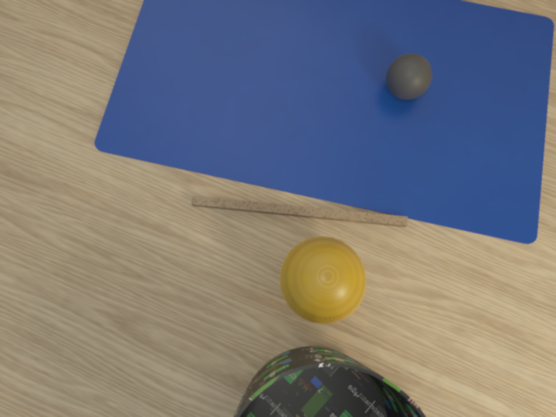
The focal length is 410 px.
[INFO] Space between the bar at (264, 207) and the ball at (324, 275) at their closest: 0.027 m
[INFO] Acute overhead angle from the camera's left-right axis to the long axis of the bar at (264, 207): 6°
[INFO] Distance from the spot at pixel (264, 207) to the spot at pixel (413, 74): 0.171 m
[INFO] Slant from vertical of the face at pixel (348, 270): 61°
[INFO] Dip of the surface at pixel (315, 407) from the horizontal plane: 0°
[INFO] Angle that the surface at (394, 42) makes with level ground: 0°
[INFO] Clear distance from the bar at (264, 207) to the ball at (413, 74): 0.107 m
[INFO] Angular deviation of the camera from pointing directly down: 13°
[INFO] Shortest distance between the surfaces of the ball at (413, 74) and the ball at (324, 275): 0.147 m
